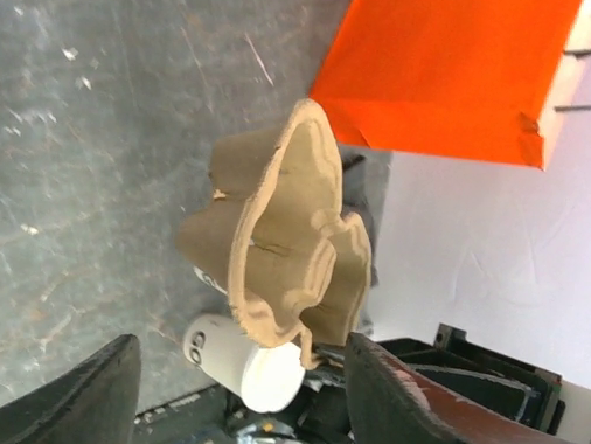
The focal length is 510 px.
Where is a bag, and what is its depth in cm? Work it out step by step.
Pixel: (446, 80)
Edges: (330, 51), (578, 80)
Span in the image = √((578 − 330)² + (80 − 51)²) = 250 px
Real span ≈ 29.4 cm
Distance from the camera = focal length × real span ÷ span in the image = 510 × 29.4 ÷ 250 = 60.0 cm
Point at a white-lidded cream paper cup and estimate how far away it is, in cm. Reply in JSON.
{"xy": [261, 372], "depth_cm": 50.6}
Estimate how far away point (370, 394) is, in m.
0.114
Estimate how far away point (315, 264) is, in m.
0.272
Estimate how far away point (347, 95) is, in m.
0.611
